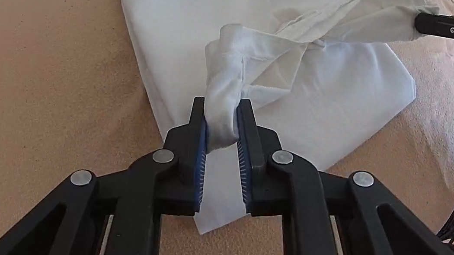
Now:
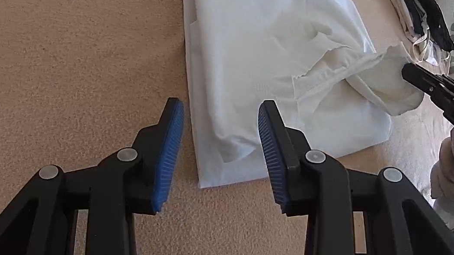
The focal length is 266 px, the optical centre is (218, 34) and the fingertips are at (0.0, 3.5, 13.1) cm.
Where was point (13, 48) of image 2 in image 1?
[2, 155]
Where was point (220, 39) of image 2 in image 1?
[175, 76]
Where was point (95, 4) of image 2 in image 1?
[55, 89]
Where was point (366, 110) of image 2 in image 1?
[377, 77]
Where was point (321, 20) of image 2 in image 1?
[292, 4]
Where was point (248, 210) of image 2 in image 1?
[265, 237]
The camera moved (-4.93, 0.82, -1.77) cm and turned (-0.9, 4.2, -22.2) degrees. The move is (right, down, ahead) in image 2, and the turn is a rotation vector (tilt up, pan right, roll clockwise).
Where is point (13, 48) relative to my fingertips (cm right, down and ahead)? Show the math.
In image 1: (2, 155)
Lens distortion: too large to triangulate
Depth ≈ 12.7 cm
Right of the camera ≈ -12.5 cm
Down from the camera ≈ 0.9 cm
From the fingertips = (right, down, depth) - fingertips = (-12.5, 0.9, 12.7) - (0.0, 3.5, 13.1) = (-12.5, -2.6, -0.4) cm
Between the fingers? no
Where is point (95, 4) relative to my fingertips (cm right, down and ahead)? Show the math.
In image 1: (55, 89)
Lens distortion: too large to triangulate
Depth ≈ 17.2 cm
Right of the camera ≈ -8.6 cm
Down from the camera ≈ -2.1 cm
From the fingertips = (right, down, depth) - fingertips = (-8.6, -2.1, 17.2) - (0.0, 3.5, 13.1) = (-8.6, -5.6, 4.1) cm
Between the fingers? no
